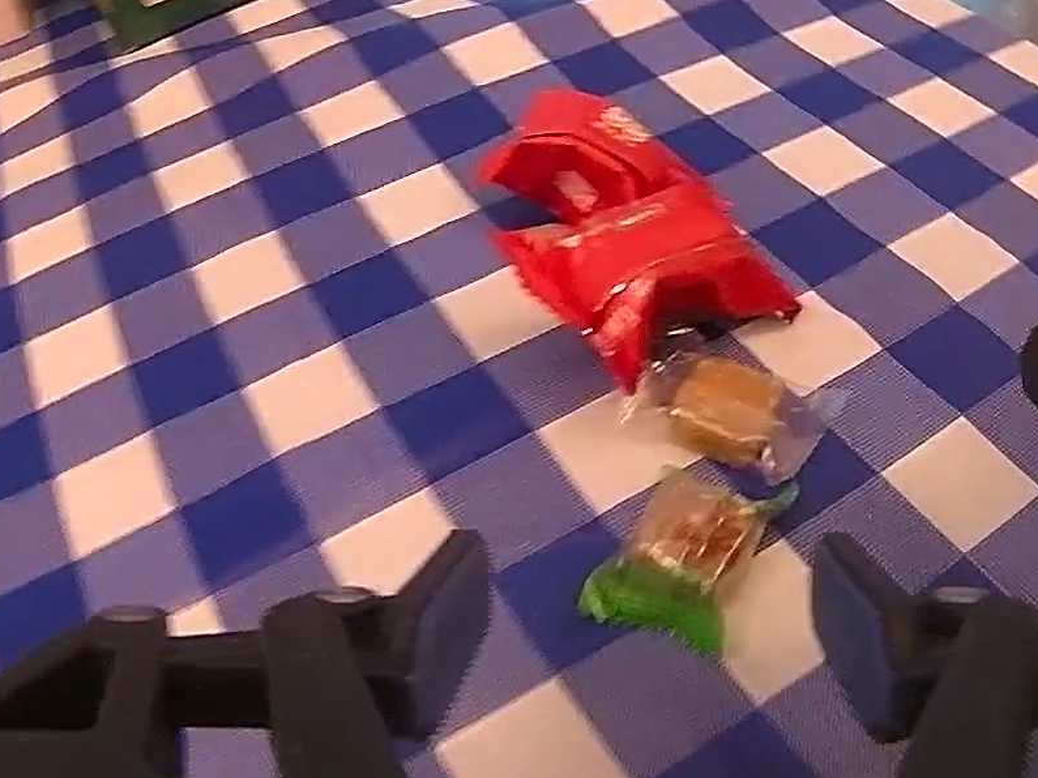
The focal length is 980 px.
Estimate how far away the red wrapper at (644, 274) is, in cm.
23.5
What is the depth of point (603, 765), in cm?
16.6
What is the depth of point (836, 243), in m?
0.27
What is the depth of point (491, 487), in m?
0.21
